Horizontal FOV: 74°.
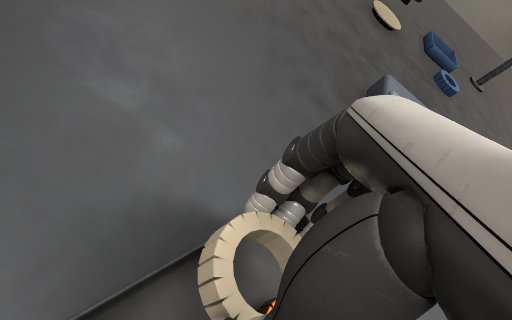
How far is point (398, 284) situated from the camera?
0.093 meters

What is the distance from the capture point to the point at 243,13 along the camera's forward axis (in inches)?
19.75

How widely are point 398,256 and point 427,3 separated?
140.7 cm

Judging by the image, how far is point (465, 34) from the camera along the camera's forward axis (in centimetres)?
132.7

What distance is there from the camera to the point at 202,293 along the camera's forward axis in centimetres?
21.3

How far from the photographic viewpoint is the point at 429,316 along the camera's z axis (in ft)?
1.305

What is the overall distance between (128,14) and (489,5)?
3.800m

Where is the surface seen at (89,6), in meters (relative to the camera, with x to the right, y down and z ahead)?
(-0.171, -0.157, 0.345)

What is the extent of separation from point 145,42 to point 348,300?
0.346 metres

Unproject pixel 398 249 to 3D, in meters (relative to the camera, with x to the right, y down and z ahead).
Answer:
(0.039, 0.025, 0.093)

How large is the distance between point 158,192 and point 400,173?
0.730 feet

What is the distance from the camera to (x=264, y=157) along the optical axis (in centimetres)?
37.7

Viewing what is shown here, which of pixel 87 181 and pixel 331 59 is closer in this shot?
pixel 87 181

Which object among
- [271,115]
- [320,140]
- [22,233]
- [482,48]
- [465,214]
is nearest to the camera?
[465,214]

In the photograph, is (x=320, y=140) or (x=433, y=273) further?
(x=320, y=140)

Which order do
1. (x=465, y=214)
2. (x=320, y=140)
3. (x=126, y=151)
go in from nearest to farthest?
(x=465, y=214), (x=320, y=140), (x=126, y=151)

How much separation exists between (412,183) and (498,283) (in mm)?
36

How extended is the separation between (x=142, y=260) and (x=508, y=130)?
111.4 centimetres

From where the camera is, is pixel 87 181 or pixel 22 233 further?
pixel 87 181

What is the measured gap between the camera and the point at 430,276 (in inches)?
3.47

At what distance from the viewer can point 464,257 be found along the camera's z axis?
76 mm

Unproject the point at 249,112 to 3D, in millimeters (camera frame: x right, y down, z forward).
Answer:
(-8, -56, 400)

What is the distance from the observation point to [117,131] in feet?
0.963
